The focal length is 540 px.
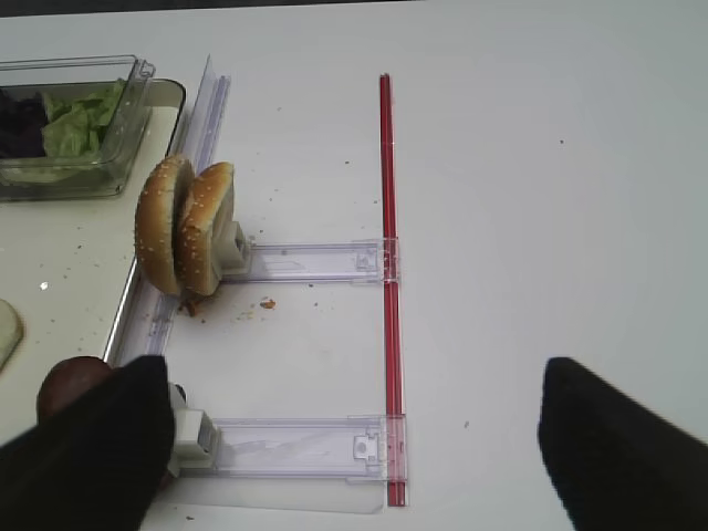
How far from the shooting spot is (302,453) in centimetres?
32.7

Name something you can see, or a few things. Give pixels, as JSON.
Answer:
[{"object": "patties", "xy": [72, 387]}]

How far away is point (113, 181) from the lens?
46.0cm

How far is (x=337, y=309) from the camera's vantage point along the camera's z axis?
0.386 metres

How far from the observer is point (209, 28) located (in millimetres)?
610

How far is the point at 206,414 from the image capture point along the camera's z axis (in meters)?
0.310

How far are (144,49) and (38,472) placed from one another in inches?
23.70

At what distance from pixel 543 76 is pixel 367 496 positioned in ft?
1.375

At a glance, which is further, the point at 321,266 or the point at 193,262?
the point at 321,266

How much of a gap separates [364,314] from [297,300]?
5.1cm

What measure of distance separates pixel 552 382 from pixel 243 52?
1.797 ft

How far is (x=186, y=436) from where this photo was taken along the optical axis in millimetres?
293

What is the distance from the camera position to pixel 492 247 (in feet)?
1.354

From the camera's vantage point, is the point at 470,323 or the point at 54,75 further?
the point at 54,75

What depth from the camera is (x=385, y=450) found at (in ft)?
1.069

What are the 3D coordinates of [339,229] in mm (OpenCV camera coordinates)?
(-14, -15, 430)

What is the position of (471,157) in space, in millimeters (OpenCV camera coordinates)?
(100, -80, 471)

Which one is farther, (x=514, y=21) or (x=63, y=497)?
(x=514, y=21)
